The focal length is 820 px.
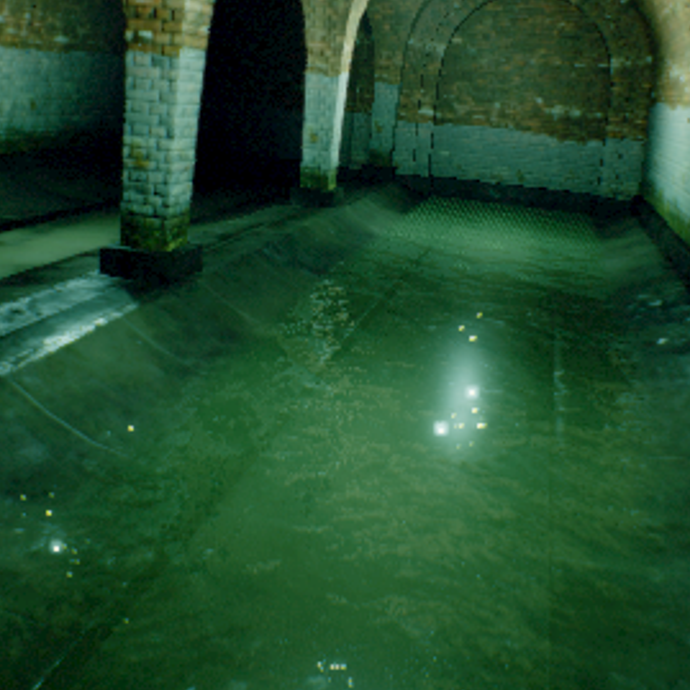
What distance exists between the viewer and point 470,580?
13.2ft

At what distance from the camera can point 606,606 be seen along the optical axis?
369 centimetres

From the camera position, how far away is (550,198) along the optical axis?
15425 mm

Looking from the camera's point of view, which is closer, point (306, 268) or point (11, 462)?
point (11, 462)

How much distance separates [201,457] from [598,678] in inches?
88.0

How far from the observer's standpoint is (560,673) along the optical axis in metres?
3.29

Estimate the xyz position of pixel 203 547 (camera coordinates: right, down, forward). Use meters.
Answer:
(-0.66, 0.90, 4.06)

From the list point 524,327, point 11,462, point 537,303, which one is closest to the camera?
point 11,462

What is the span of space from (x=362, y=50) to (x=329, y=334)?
991 centimetres

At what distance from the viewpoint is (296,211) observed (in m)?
10.7

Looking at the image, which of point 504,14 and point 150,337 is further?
point 504,14

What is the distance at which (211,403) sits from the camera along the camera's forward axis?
5.26 meters

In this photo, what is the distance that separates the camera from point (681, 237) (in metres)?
10.0

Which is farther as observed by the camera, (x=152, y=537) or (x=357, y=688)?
(x=152, y=537)

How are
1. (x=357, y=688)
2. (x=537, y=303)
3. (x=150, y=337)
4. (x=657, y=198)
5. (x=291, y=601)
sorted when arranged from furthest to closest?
(x=657, y=198) > (x=537, y=303) > (x=150, y=337) > (x=291, y=601) > (x=357, y=688)

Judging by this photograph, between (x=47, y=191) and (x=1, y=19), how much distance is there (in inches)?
102

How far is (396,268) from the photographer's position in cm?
960

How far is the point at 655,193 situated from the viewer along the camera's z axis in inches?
495

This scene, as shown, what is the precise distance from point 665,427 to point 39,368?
3.88m

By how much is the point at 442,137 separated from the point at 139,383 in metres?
11.8

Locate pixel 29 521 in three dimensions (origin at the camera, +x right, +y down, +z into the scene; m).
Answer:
(-1.38, 0.73, 3.77)

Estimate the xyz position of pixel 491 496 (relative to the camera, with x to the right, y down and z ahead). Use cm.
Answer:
(81, 79, 481)

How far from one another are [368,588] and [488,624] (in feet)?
1.75
